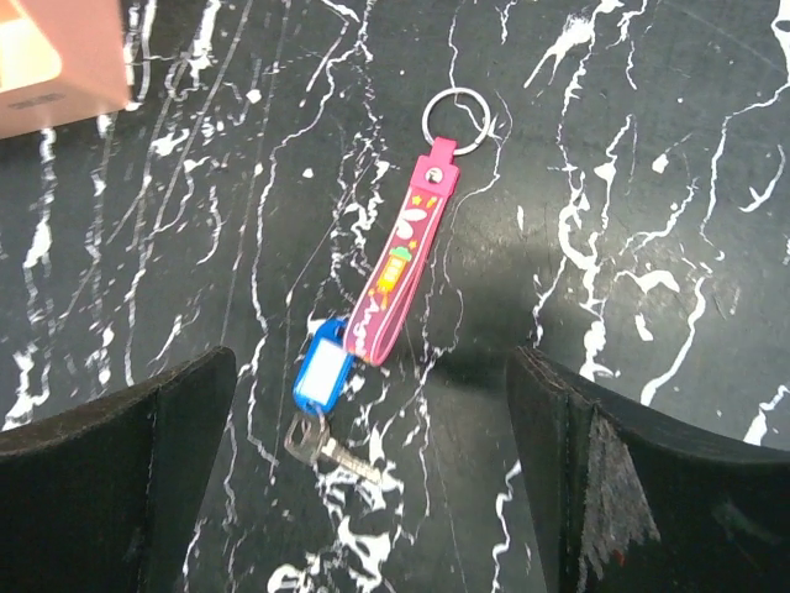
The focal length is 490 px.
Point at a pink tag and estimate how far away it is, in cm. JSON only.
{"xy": [383, 305], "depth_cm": 21.0}
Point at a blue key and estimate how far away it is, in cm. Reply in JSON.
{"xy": [327, 363], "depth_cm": 23.3}
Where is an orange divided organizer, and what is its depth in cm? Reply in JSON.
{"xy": [62, 48], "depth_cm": 21.6}
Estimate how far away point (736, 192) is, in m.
0.192
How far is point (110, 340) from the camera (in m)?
0.267
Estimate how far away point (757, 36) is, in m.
0.188
